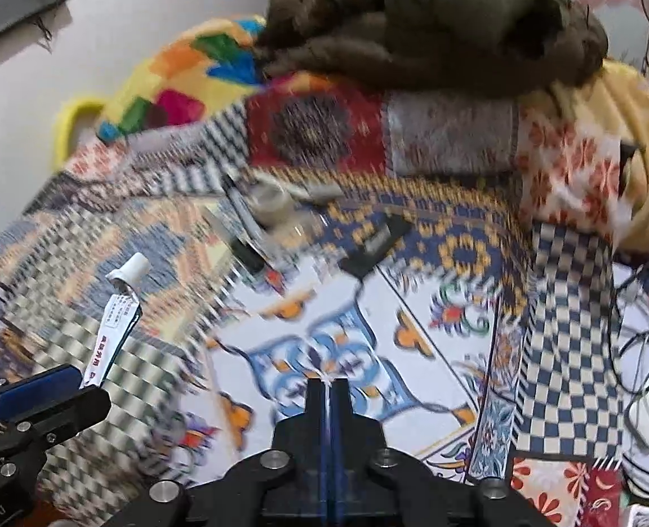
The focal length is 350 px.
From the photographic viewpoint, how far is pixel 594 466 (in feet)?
0.604

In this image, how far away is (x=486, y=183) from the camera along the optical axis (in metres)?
0.354

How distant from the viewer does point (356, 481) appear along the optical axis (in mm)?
66

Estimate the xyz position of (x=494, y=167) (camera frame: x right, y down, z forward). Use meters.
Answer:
(0.191, -0.113, 0.349)

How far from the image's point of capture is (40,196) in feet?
1.827

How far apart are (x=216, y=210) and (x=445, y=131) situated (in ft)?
0.883

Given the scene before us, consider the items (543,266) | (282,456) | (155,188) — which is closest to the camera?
(282,456)

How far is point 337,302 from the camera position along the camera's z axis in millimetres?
251

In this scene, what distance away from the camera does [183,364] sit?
0.237m

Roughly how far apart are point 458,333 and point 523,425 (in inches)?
4.02

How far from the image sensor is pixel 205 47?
2.182 ft

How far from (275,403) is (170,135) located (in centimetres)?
56.7

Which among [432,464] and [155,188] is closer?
[432,464]

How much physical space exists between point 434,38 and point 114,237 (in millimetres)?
429

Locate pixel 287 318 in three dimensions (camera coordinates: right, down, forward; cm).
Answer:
(-2.7, 4.0, 24.9)

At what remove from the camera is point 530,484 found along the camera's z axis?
18.5 cm

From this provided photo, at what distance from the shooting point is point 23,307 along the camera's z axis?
0.328 meters

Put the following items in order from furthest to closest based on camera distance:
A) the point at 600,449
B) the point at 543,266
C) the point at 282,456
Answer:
the point at 543,266
the point at 600,449
the point at 282,456

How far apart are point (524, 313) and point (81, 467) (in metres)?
0.433

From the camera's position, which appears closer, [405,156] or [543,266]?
[543,266]

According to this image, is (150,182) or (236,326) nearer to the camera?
(236,326)

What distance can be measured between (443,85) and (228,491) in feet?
1.365

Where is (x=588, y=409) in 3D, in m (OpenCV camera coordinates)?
(0.233, 0.118, 0.217)
